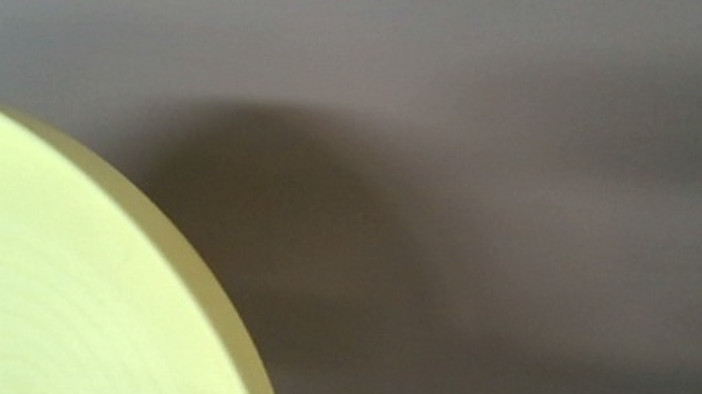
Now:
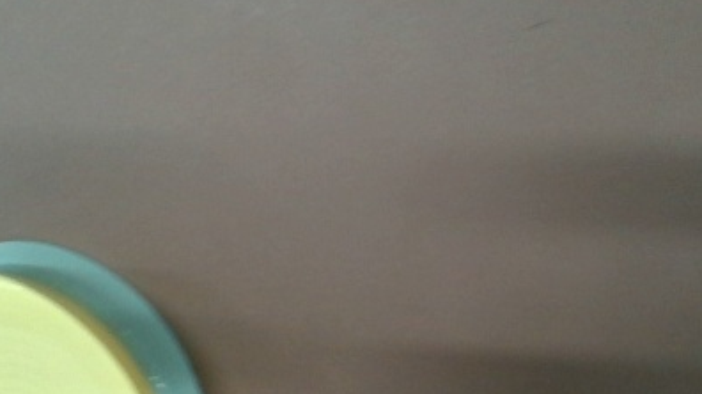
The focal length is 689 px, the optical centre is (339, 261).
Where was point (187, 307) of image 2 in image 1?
out of view
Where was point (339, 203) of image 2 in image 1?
[75, 117]
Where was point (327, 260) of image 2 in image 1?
hidden
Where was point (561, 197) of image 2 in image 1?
[297, 121]
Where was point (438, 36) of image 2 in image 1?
out of view
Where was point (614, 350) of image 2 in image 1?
[362, 300]
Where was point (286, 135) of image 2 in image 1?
[15, 36]
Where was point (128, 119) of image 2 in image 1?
out of view
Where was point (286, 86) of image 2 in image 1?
out of view
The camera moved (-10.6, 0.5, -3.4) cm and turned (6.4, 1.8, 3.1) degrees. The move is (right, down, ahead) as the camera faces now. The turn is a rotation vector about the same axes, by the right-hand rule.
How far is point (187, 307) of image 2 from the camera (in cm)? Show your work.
In image 1: out of view, so can't triangulate
Depth by eye ≈ 31.9 cm
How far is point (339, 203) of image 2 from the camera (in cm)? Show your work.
In image 1: (75, 117)
Lens distortion: small
Corrected for the turn = (75, 117) rotated by (-6.4, -1.8, -3.1) degrees = (49, 209)
Disparity in x = 49 - 339 = -290 px
Pixels from centre = 49 - 339 = -290 px
Depth = (focal length * move right - pixels from centre * move ahead) / disparity = (689 * (-10.6) - (-290) * (-3.4)) / (-290) = (-7303.4 - 986) / (-290) = -8289.4 / (-290) = 28.6 cm
